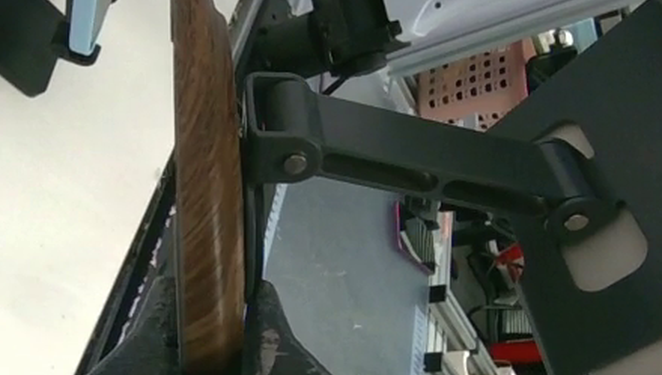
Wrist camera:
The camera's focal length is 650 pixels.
(1) I'm trying to figure out if the point at [592, 304] or the point at [27, 172] is closer to the camera. Which?
Solution: the point at [592, 304]
(2) Is it the point at [125, 89] or the point at [601, 246] that's closer to the camera?
Solution: the point at [601, 246]
(3) Say the depth of the point at [620, 73]. I need it in metres. Round it.
Solution: about 0.15 meters
(4) Kindly provide the distance between the point at [125, 89] and the point at [524, 213]. I need it in metres. Round it.
Solution: about 0.40 meters
(5) What distance is the point at [524, 213] from the camera at, in metres? Round it.
Solution: about 0.13 meters
(6) Find the real distance, not the image one, between the point at [27, 172] and the point at [592, 304]. I need it in metres. Round it.
Solution: about 0.34 meters
